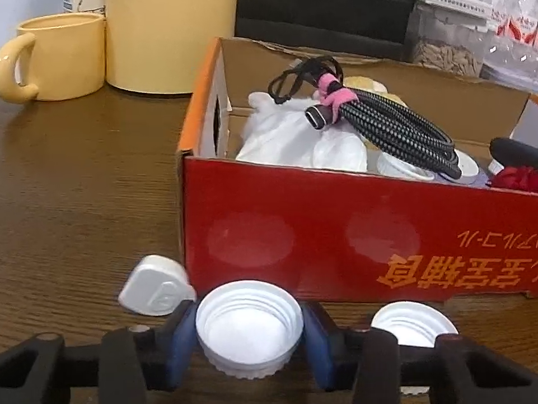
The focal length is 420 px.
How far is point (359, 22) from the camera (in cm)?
48.4
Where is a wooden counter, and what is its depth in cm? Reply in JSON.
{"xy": [2, 226], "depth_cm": 21.2}
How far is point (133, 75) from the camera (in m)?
0.39
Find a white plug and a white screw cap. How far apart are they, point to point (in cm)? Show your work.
White plug: at (157, 293), depth ≈ 16.5 cm
White screw cap: at (249, 335), depth ≈ 13.8 cm
Difference across the image ≈ 3.8 cm
Depth difference = 16.5 − 13.8 = 2.7 cm
Total distance = √(difference across the image² + depth difference²) = √(3.8² + 2.7²) = 4.7 cm
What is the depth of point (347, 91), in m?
0.21
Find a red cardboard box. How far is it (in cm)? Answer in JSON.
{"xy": [422, 249], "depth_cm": 16.9}
